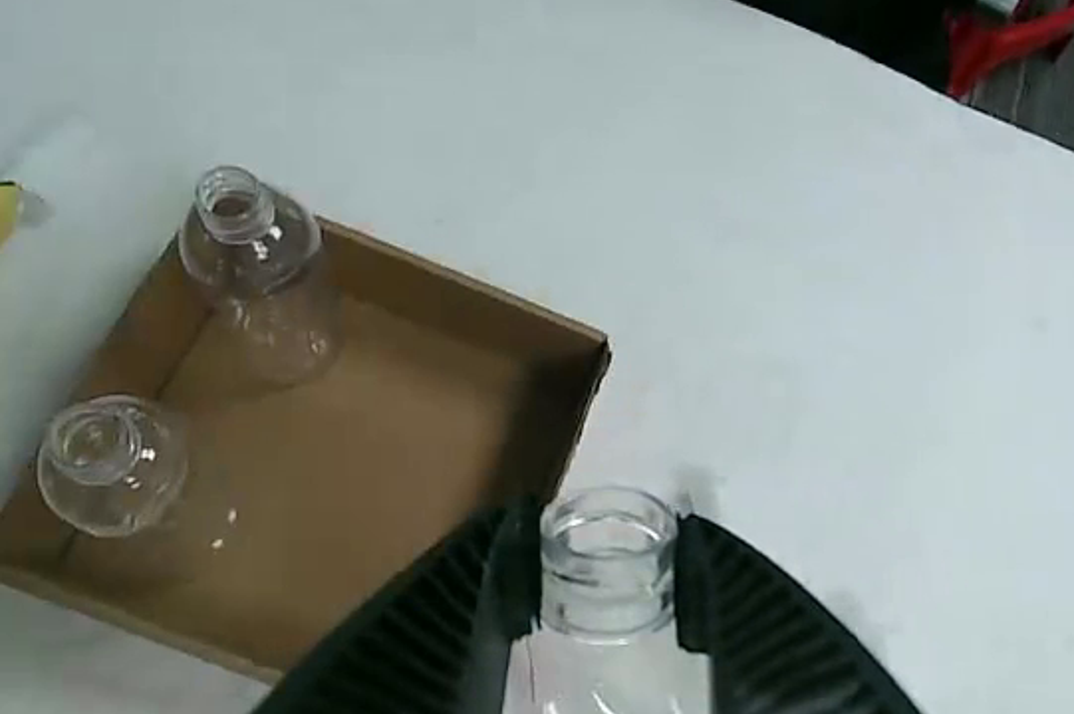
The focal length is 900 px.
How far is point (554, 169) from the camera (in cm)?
42.0
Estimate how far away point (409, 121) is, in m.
0.417
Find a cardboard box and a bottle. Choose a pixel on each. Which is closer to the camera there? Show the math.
Cardboard box: at (447, 411), depth ≈ 36.9 cm
Bottle: at (253, 252), depth ≈ 26.9 cm
Comparison: 26.9 < 36.9
Closer: bottle
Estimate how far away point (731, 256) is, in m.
0.417
